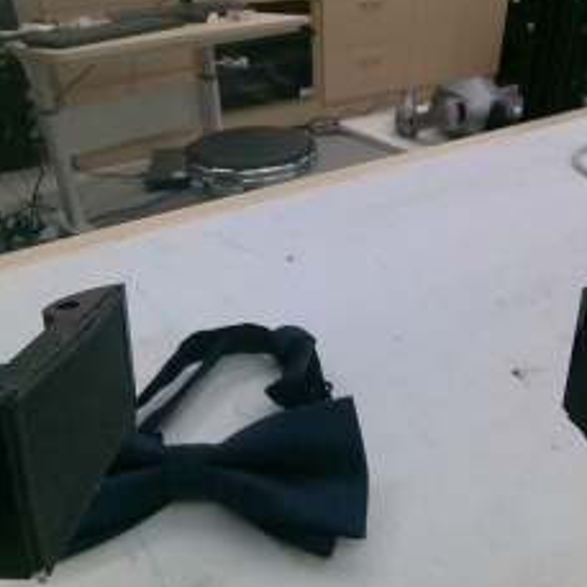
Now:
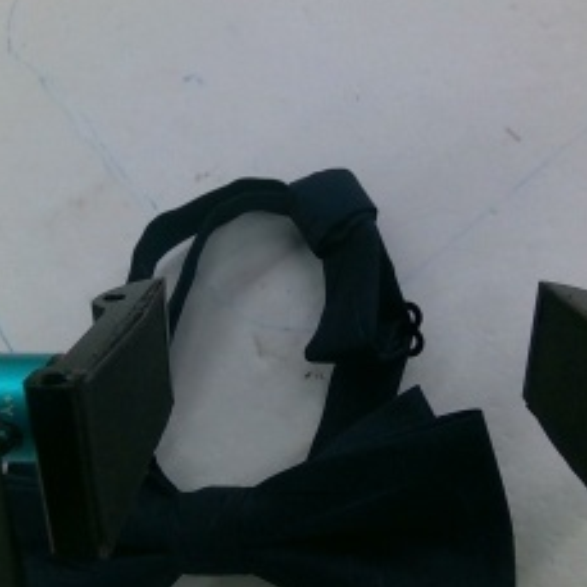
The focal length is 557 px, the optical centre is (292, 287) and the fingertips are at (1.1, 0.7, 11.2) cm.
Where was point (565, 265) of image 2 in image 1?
[420, 389]
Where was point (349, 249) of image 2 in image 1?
[297, 354]
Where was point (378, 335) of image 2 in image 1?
[305, 383]
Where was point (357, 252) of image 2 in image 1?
[300, 353]
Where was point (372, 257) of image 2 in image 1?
[307, 354]
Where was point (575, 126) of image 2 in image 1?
[431, 337]
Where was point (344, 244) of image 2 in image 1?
[295, 353]
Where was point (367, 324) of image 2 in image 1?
[299, 376]
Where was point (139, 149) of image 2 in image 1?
[189, 323]
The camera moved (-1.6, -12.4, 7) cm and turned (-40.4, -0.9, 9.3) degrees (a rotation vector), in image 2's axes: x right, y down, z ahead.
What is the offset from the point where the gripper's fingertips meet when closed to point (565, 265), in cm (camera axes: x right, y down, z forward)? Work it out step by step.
Same point in image 1: (420, 389)
Lens distortion: small
Corrected for the turn = (420, 389) rotated by (40.4, 0.9, -9.3) degrees = (430, -62)
Disparity in y = -62 - 265 = -327 px
Pixels from centre = -62 - 287 = -349 px
Depth = (focal length · move down - pixels from centre · move ahead) / disparity = (557 · (-12.4) - (-349) · 7) / (-327) = (-6906.8 - (-2443)) / (-327) = -4463.8 / (-327) = 13.7 cm
Right of the camera = (x - centre x) · depth / focal length = (565 - 292) · 13.7 / 557 = 6.7 cm
Down from the camera = (y - centre y) · depth / focal length = (265 - 287) · 13.7 / 557 = -0.5 cm
From the fingertips = (right, down, depth) - fingertips = (6.7, -0.5, 13.7) - (1.1, 0.7, 11.2) = (5.6, -1.2, 2.5) cm
Between the fingers? no
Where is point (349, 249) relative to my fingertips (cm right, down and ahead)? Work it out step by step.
Same point in image 1: (297, 354)
Lens distortion: small
Corrected for the turn = (297, 354) rotated by (40.4, 0.9, -9.3) degrees = (283, -83)
Disparity in y = -83 - 249 = -332 px
Pixels from centre = -83 - 287 = -370 px
Depth = (focal length · move down - pixels from centre · move ahead) / disparity = (557 · (-12.4) - (-370) · 7) / (-332) = (-6906.8 - (-2590)) / (-332) = -4316.8 / (-332) = 13.0 cm
Right of the camera = (x - centre x) · depth / focal length = (349 - 292) · 13.0 / 557 = 1.3 cm
Down from the camera = (y - centre y) · depth / focal length = (249 - 287) · 13.0 / 557 = -0.9 cm
From the fingertips = (right, down, depth) - fingertips = (1.3, -0.9, 13.0) - (1.1, 0.7, 11.2) = (0.2, -1.6, 1.8) cm
Between the fingers? no
